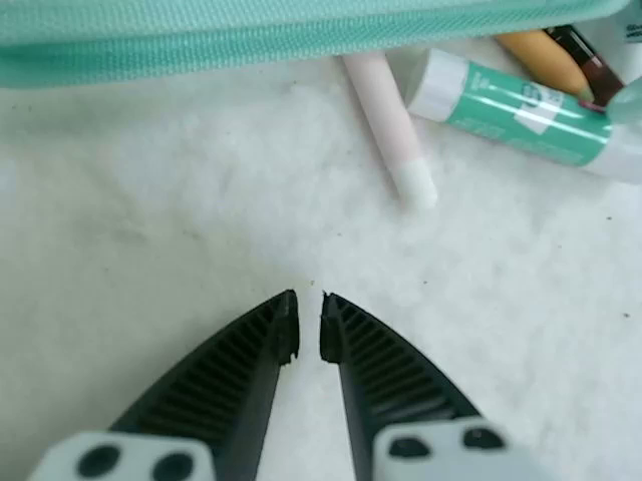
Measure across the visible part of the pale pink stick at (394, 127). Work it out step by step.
Physical span ≈ 1.4 cm
Opposite edges: (373, 137), (411, 121)
Span in pixels = sqrt((411 - 373)^2 + (137 - 121)^2) = 41 px
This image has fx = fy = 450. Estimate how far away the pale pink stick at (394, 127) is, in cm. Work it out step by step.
Distance = focal length * physical span / span in pixels = 450 * 1.4 / 41 = 15.4 cm
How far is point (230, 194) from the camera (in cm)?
15.7
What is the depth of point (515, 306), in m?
0.176
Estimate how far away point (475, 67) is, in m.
0.159
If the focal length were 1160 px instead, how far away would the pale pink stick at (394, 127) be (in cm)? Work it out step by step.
Distance = focal length * physical span / span in pixels = 1160 * 1.4 / 41 = 39.6 cm
